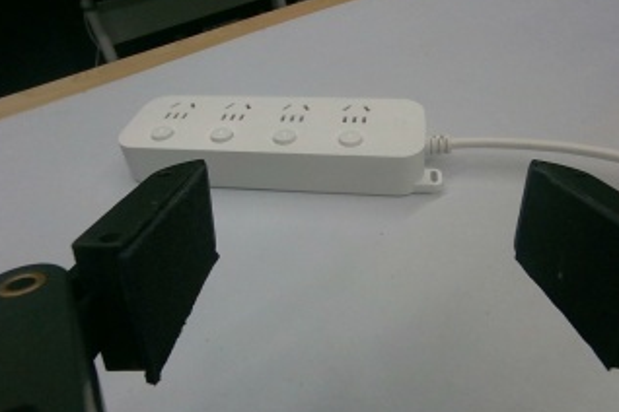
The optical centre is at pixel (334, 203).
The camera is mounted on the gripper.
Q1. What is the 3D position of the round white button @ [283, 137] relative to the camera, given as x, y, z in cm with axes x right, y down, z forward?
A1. (-3.2, -4.2, 26.6)

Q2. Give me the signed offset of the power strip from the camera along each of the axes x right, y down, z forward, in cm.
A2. (-0.7, -3.6, 26.0)

